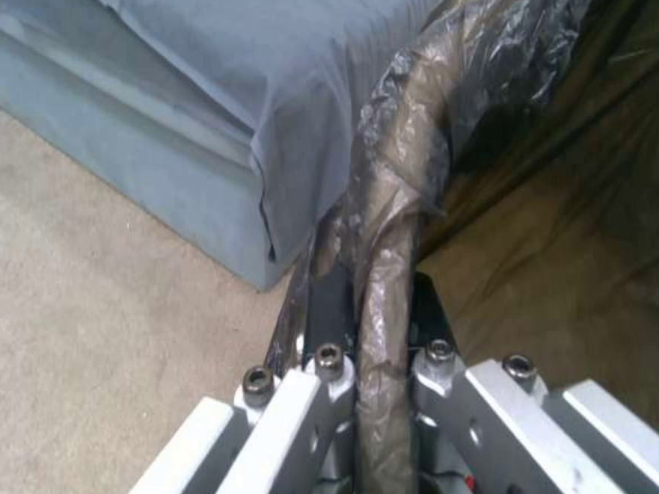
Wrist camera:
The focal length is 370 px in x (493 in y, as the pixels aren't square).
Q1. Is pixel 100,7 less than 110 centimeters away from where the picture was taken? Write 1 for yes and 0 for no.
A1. 1

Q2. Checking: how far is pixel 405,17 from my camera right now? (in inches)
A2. 23.7 inches

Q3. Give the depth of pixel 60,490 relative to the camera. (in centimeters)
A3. 41.4 centimeters

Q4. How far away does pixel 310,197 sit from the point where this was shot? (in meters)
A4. 0.453 meters

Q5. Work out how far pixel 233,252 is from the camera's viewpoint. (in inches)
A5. 22.6 inches

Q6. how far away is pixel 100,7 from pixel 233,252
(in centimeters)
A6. 28.7 centimeters

